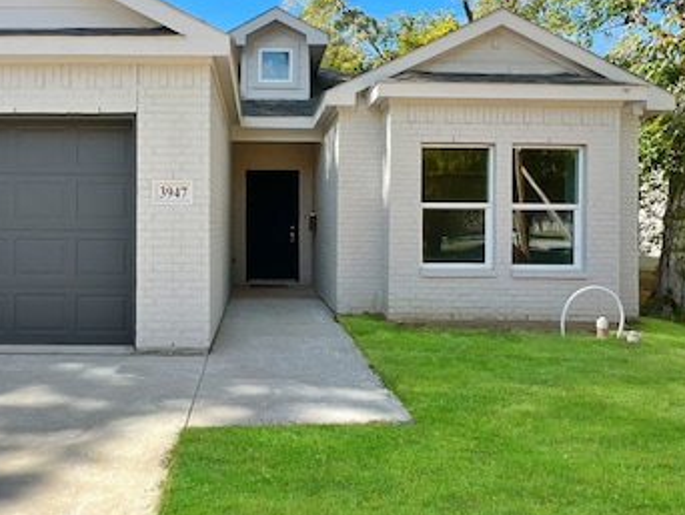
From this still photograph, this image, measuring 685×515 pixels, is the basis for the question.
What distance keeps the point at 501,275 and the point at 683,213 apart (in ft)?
15.8

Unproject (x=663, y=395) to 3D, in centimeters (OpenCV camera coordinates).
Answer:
(280, 123, 598)

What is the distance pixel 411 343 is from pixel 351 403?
2647 millimetres

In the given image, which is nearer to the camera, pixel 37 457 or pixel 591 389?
pixel 37 457

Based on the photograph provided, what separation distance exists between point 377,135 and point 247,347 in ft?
14.4

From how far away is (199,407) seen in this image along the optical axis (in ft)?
16.5

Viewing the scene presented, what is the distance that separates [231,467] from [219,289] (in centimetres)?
513

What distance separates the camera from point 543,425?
488 centimetres

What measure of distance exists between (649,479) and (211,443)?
8.84 feet

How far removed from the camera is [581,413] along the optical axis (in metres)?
5.25

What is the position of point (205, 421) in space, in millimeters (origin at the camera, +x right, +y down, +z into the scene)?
(-1069, 1259, 4651)

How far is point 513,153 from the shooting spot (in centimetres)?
952

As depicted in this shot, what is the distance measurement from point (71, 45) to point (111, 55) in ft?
1.46

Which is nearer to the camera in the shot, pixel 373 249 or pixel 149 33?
pixel 149 33

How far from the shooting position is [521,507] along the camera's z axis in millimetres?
3440

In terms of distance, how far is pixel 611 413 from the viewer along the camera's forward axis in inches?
209

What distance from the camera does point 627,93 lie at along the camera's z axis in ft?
31.0

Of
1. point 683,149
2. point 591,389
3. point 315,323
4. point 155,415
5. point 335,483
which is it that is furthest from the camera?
point 683,149

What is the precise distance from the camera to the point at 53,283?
22.9ft

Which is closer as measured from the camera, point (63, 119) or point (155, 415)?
point (155, 415)

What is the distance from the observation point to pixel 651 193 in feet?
45.0

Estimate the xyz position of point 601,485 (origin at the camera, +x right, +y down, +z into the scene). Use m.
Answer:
(1.46, 1.31, 3.82)

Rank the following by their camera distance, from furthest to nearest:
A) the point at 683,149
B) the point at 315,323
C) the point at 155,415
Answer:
the point at 683,149 > the point at 315,323 > the point at 155,415
